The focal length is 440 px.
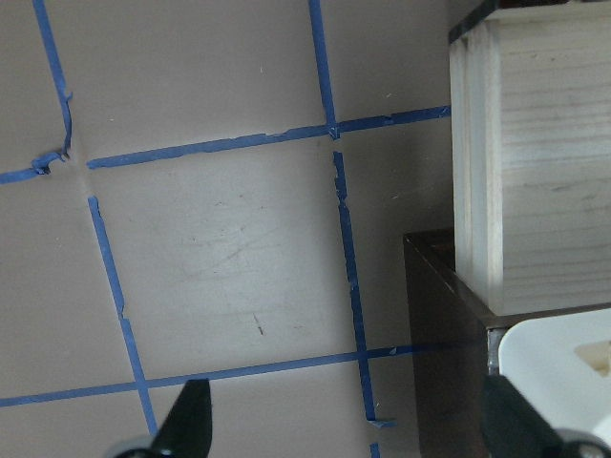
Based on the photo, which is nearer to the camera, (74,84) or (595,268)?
(595,268)

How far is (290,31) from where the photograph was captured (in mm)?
396

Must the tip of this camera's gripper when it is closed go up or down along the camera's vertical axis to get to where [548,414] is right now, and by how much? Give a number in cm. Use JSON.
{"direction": "down", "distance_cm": 2.4}

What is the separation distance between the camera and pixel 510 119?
0.981 feet

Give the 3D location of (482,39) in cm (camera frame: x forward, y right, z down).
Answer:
(25.1, 9.9, -10.9)

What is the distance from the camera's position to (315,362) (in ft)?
1.554

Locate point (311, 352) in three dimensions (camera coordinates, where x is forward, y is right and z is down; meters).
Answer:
(0.471, 0.004, 0.130)

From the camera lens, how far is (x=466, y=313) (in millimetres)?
276

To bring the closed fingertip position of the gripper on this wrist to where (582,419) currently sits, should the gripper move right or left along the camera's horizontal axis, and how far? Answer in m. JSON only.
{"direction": "right", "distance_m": 0.096}

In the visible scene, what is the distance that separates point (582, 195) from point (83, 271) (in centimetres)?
44.7

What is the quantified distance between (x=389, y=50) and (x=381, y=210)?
14.7cm

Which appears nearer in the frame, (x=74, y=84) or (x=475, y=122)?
(x=475, y=122)

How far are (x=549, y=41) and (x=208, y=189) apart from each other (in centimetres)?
30.2

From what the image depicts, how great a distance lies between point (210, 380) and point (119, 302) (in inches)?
4.98

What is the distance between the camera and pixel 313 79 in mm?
406

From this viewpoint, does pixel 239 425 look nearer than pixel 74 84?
No

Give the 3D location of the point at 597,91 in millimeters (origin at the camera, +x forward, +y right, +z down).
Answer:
(294, 193, -93)

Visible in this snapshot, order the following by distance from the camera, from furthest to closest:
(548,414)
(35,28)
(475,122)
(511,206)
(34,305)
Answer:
(34,305), (35,28), (511,206), (475,122), (548,414)

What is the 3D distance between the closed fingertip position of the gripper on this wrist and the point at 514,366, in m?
0.113

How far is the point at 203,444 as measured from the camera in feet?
0.448

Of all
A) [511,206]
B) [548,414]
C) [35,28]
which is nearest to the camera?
[548,414]

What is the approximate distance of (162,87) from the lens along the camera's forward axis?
0.407 meters

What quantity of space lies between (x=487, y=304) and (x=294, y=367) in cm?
25.9

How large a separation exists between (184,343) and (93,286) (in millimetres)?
110

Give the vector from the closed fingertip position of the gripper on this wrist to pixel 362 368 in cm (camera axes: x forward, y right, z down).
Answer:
(31.5, 4.6, 9.1)

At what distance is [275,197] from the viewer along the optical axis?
43.1 centimetres

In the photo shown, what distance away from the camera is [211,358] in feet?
1.550
